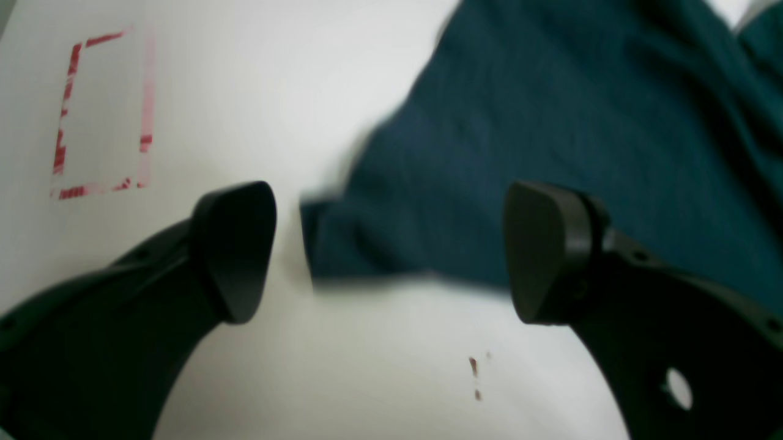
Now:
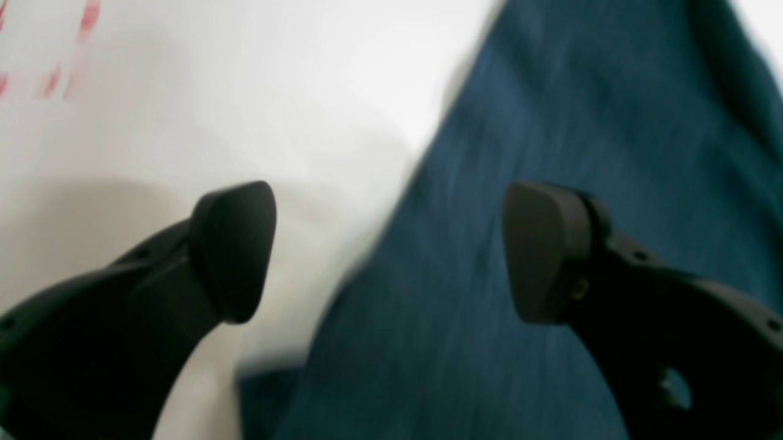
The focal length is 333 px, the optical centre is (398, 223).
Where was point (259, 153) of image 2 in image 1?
hidden
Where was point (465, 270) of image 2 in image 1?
[417, 247]
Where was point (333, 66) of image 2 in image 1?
[305, 126]
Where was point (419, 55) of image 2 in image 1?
[363, 104]
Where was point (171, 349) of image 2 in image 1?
on the gripper
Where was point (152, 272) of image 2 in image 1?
on the gripper
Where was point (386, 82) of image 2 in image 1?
[342, 127]
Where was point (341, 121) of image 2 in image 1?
[315, 161]
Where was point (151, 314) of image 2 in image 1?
on the gripper
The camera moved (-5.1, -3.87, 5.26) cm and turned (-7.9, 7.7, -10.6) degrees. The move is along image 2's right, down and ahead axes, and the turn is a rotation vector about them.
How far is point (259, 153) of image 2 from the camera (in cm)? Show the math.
Match in image 1: hidden, so can't triangulate
Depth ≈ 17.1 cm
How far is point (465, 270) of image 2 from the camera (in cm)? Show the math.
Match in image 1: (417, 247)
Lens distortion: small
Without the rotation = (417, 247) rotated by (7.9, -7.7, 10.6) degrees = (372, 200)
Parallax in x = 372 − 465 = -93 px
Pixels from centre = 372 − 398 = -26 px
Depth = (focal length × move right − pixels from centre × move ahead) / parallax = (333 × (-5.1) − (-26) × 5.26) / (-93) = (-1698.3 − (-136.76)) / (-93) = -1561.54 / (-93) = 16.8 cm
